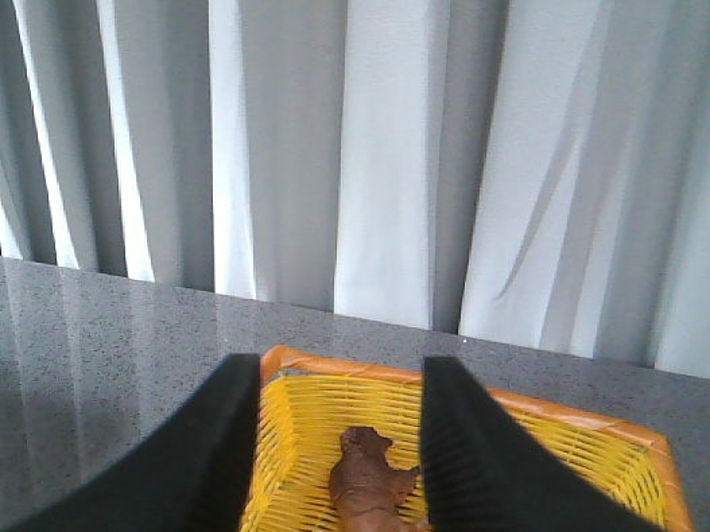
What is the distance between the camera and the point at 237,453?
8.0 cm
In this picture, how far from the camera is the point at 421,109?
58.0 cm
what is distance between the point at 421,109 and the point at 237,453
52.9 cm
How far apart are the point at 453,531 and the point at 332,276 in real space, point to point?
66.4 cm
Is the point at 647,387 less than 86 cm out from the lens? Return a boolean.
true
